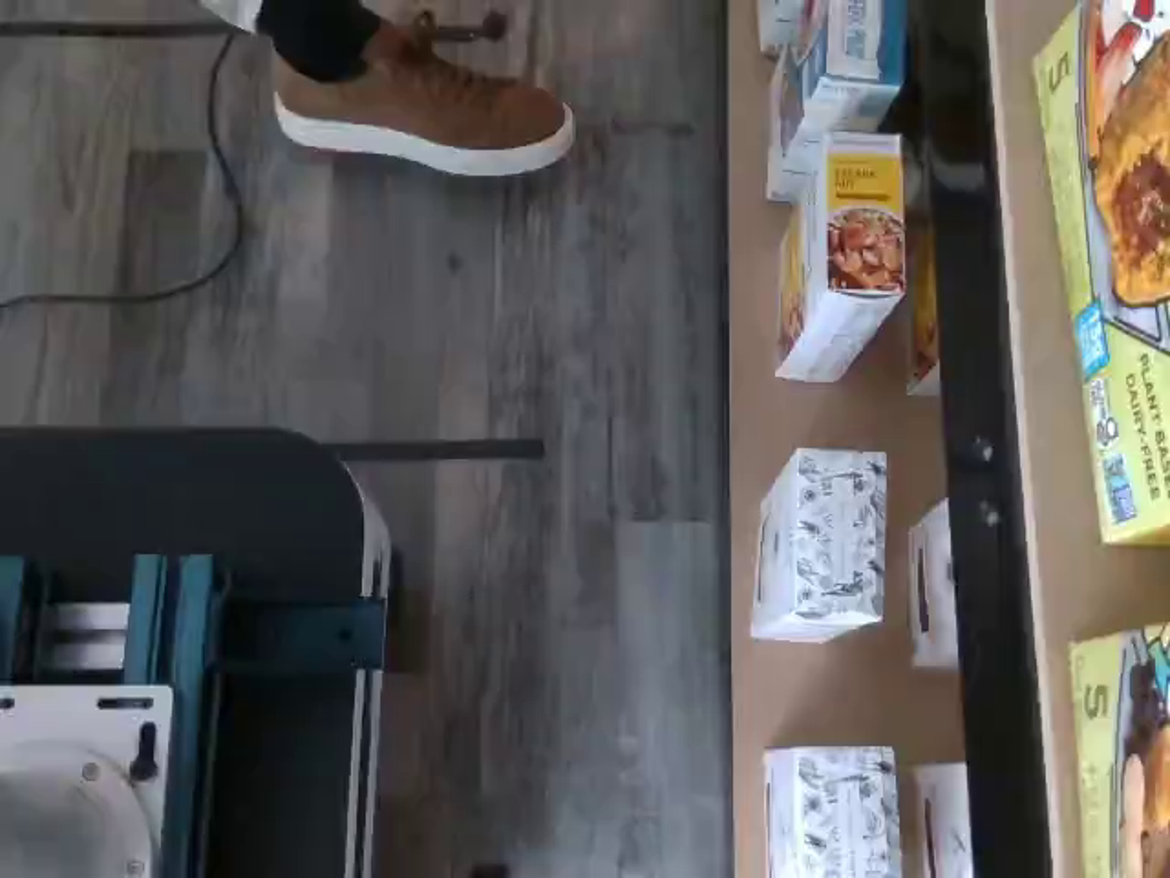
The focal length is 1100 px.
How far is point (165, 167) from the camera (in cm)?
112.0
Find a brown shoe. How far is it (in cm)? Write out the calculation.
Location: (430, 114)
Edges: (274, 72), (573, 127)
Span in the image = √((573 - 274)² + (127 - 72)²) = 304 px
True span ≈ 28.0 cm
Distance from the camera = focal length · true span / span in the image = 1100 · 28.0 / 304 = 101.3 cm
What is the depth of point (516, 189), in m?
1.11
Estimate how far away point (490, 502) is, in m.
1.03
